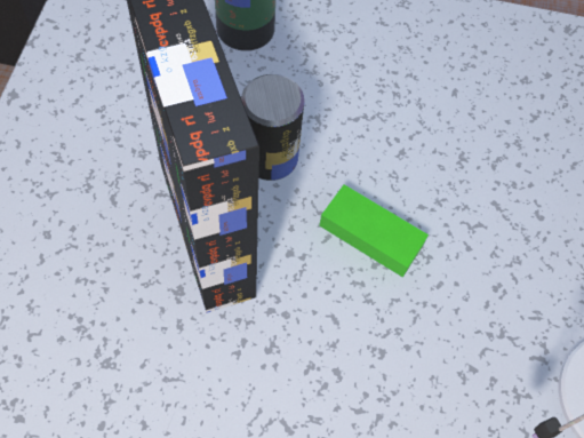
(1) Camera-to-box @ [198, 129] range in cm? Number only.
Solution: 53.2
(2) Any idea how far the block @ [373, 230] is from the can @ [276, 122] in cm? Number only.
Solution: 16.1
(3) the block @ [373, 230] vs the plug @ [546, 430], which is further away
Solution: block
(4) what is distance of the can @ [276, 122] to the camera
Answer in cm. Number only.
Solution: 76.1
(5) Measure the straight-line distance from the box @ [198, 129] to the plug @ [546, 430]. Answer in cm. Number only.
Solution: 35.9
